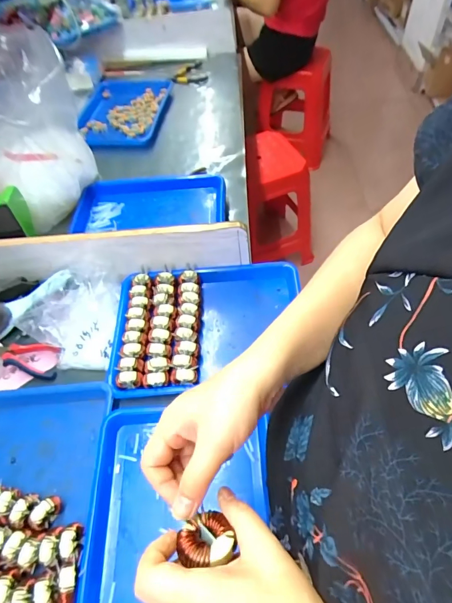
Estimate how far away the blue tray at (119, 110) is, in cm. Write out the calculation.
Endpoints: (80, 114), (164, 114)
Physical span ≈ 26.0 cm
Span in the image = 164 - 80 = 84 px
Focal length ≈ 370 px
Depth = focal length × physical span / span in the image = 370 × 26.0 / 84 = 114.5 cm
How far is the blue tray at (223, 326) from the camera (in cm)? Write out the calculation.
Endpoints: (119, 306), (300, 289)
Physical span ≈ 32.2 cm
Span in the image = √((300 - 119)² + (306 - 289)²) = 182 px
Depth = focal length × physical span / span in the image = 370 × 32.2 / 182 = 65.5 cm
